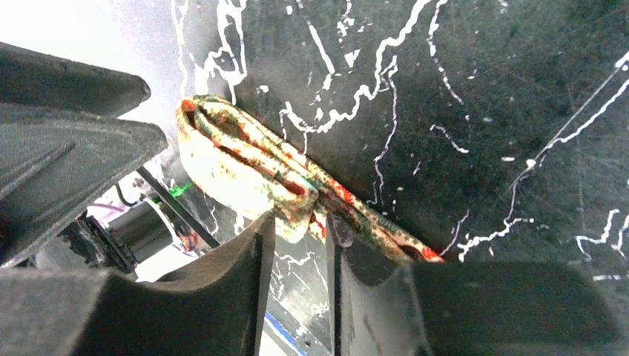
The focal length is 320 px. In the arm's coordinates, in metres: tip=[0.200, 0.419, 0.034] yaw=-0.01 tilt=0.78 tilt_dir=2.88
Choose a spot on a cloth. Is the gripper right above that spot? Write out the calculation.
Cloth: at (245, 166)
Where the gripper would land: (300, 217)
Gap right in the picture: about -0.029 m
Gap up in the picture: about 0.018 m
Picture right, in the arm's axes = (cos(yaw), sin(yaw)) = (cos(-0.01), sin(-0.01)) = (1.000, -0.010)
Picture up, in the arm's axes = (-sin(yaw), cos(yaw)) = (0.010, 1.000)
Move = gap right * picture right + gap up * picture up = -0.029 * (1.000, -0.010) + 0.018 * (0.010, 1.000) = (-0.029, 0.018) m
Goal = tip + move = (0.200, 0.419) + (-0.029, 0.018) = (0.171, 0.437) m
Length of the move = sqrt((-0.029)^2 + 0.018^2) = 0.034 m
Lined up (within 0.02 m)? 0.034 >= 0.02, so no
